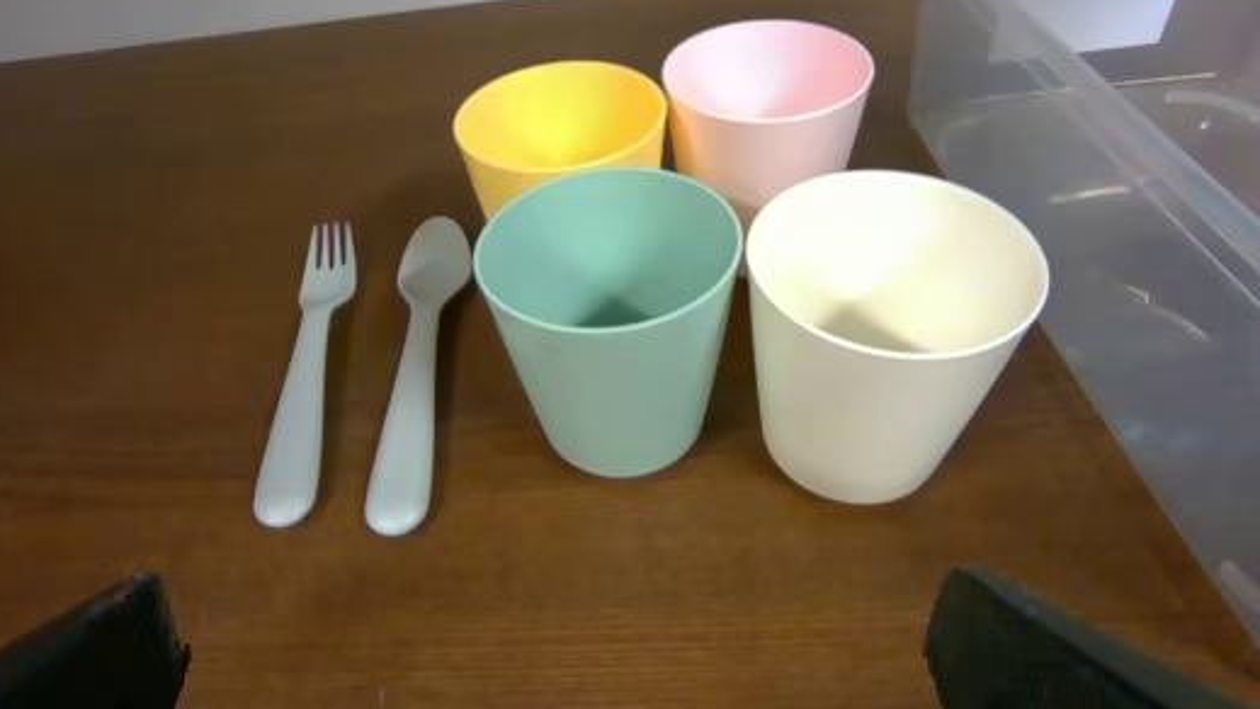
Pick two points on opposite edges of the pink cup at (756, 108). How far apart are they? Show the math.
Actual size ≈ 8.0 cm
Edges: (675, 159), (861, 44)
Size in pixels = √((861 − 675)² + (159 − 44)²) = 219 px
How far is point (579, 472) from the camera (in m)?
0.277
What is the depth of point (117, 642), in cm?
8.2
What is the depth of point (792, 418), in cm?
23.1
